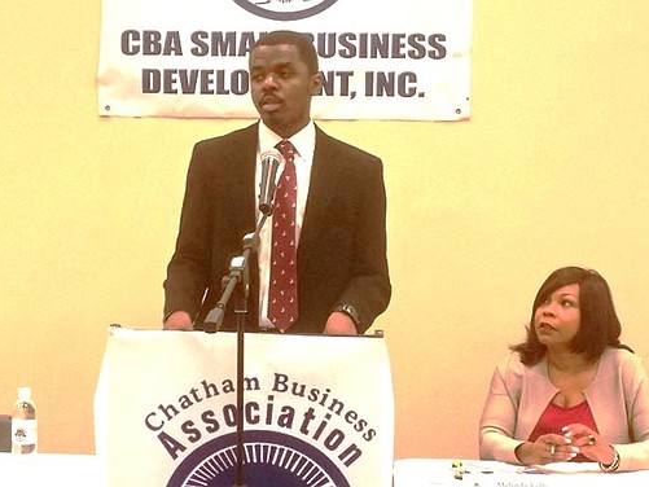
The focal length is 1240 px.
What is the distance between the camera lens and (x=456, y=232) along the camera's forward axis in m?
4.31

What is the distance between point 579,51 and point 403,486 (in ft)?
6.52

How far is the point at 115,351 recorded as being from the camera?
7.90 feet

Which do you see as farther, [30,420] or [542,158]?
[542,158]

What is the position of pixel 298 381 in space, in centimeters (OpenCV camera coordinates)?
(-5, 27, 239)

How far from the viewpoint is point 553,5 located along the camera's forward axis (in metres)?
4.28

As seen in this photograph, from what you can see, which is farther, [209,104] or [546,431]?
[209,104]

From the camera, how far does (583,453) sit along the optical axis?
10.4 ft

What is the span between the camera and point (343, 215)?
3721 millimetres

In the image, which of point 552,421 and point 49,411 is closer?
point 552,421

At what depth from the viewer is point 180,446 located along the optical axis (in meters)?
2.41

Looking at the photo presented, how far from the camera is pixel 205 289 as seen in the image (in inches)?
143

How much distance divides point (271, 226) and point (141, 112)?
3.03ft

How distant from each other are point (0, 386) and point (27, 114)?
0.97 meters

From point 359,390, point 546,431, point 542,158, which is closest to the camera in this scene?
point 359,390

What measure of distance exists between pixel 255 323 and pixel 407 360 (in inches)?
38.3

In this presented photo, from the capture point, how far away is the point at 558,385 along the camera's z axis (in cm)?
370

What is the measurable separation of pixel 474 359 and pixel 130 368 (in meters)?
2.13

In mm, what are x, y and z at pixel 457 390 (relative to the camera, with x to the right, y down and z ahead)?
(465, 513, 4349)

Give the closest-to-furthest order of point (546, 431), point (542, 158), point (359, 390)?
point (359, 390)
point (546, 431)
point (542, 158)

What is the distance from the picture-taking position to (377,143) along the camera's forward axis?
4.29 metres

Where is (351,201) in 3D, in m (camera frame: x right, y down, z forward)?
(0.08, -0.13, 3.76)

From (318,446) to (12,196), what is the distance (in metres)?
2.29
